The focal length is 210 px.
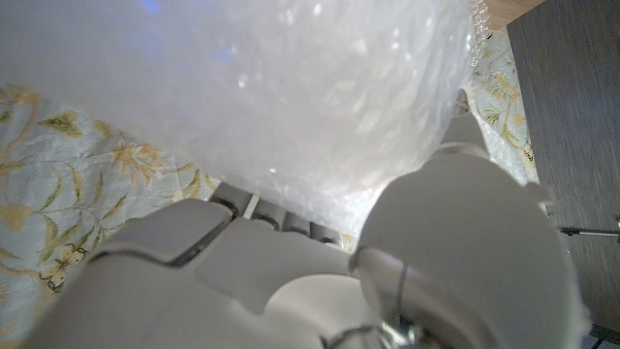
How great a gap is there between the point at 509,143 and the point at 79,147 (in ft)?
3.77

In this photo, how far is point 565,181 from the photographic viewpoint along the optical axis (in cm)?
132.7

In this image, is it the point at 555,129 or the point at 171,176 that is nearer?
the point at 171,176

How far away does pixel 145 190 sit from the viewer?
429 millimetres

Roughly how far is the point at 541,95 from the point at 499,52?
97.6 cm

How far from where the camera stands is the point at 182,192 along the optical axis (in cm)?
44.3

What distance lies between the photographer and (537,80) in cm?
132.4

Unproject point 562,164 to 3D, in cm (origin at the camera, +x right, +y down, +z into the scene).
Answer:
(153.3, -10.2, 132.7)

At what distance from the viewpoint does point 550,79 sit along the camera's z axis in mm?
1329

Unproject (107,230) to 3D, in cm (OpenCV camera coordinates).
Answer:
(-39.5, 8.5, 41.2)

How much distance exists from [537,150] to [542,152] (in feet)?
0.12

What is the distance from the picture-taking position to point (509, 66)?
740 millimetres

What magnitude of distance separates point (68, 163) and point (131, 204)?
0.12 m

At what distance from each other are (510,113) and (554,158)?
101.3 cm

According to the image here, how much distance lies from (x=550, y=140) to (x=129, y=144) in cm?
204.6

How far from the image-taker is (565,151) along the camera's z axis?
132.6 centimetres

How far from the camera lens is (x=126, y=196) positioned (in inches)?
16.58

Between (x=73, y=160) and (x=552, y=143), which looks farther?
(x=552, y=143)

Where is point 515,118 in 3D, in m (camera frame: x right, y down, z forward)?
(0.692, -0.200, 0.736)

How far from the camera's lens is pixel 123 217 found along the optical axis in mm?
419

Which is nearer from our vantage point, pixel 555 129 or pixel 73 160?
pixel 73 160
